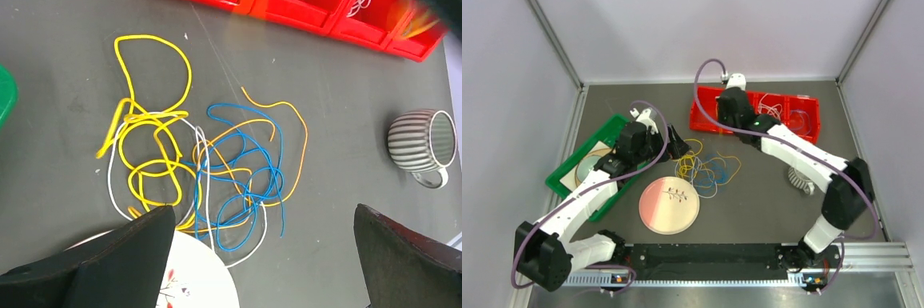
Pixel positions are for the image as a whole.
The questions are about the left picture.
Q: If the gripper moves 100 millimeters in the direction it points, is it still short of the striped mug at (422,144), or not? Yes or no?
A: yes
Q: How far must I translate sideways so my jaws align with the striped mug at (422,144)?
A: right 23.5 centimeters
